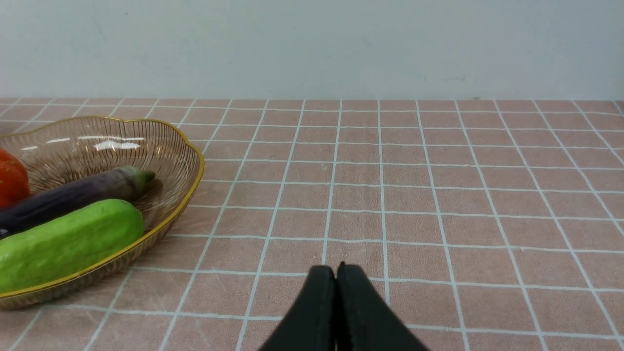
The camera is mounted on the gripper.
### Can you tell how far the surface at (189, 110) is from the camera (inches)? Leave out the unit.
22.3

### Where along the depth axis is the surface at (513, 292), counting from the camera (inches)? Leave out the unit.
12.8

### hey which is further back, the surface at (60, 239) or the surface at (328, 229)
surface at (328, 229)

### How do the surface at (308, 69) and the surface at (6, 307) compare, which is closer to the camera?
surface at (6, 307)

